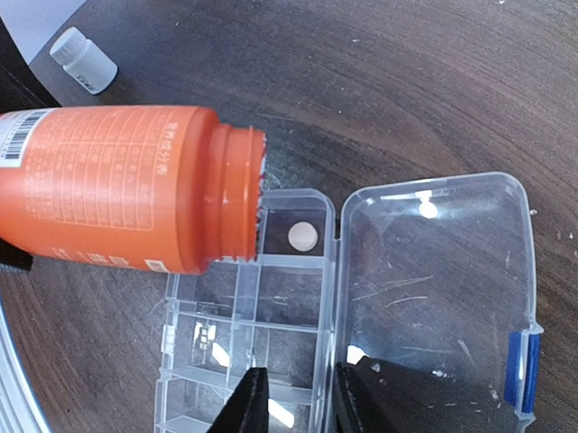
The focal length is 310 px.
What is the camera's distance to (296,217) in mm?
132

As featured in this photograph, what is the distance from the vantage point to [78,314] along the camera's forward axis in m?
0.152

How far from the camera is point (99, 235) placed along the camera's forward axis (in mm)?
72

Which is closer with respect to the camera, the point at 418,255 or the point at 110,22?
the point at 418,255

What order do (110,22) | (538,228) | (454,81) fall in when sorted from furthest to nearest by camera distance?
(110,22) > (454,81) > (538,228)

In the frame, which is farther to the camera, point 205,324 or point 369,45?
point 369,45

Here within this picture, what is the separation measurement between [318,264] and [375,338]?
1.44 inches

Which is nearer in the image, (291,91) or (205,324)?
(205,324)

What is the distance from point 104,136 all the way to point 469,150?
0.137 m

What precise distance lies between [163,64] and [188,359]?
199 mm

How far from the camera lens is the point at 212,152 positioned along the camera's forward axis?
0.258 ft

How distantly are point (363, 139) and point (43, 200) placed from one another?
126 mm

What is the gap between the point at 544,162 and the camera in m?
0.107

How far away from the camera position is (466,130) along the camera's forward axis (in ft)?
0.404

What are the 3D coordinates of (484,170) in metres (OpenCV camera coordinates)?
(0.084, -0.019, 0.115)

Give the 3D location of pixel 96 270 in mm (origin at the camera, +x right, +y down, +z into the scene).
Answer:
(-113, 32, 157)

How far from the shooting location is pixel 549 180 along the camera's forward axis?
0.342 ft

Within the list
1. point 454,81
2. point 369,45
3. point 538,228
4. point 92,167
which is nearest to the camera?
point 92,167

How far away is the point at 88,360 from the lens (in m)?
0.140

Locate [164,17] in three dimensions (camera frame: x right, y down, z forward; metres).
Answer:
(-0.117, -0.185, 0.234)

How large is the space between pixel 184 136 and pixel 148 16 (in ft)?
0.905

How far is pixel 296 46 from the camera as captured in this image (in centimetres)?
16.8
